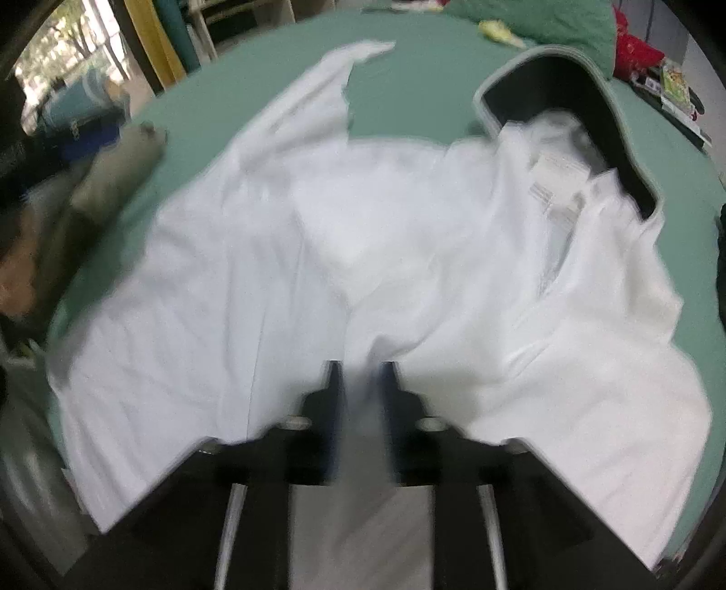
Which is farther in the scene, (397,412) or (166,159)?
(166,159)

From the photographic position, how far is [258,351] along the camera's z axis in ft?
0.446

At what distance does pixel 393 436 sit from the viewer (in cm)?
8.0

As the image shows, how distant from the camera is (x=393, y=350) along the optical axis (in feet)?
0.415

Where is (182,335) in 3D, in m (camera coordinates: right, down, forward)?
(-0.111, 0.020, 0.147)

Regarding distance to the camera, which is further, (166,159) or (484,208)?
(166,159)

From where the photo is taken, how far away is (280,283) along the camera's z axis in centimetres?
15.0

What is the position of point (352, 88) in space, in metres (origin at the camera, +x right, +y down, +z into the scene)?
(-0.011, -0.248, 0.255)

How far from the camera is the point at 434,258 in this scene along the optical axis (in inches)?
5.57

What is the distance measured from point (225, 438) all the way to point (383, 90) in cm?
33.9

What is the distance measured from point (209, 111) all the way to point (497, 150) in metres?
0.409

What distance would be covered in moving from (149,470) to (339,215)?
0.202m

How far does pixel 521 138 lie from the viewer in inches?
6.66

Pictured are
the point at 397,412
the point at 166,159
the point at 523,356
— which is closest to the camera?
the point at 397,412

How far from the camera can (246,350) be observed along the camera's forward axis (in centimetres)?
13.7

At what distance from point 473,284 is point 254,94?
39.8 cm

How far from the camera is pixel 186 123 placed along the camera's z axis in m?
0.307

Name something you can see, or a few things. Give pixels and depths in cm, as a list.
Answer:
- jacket (281, 254): 15.8 cm
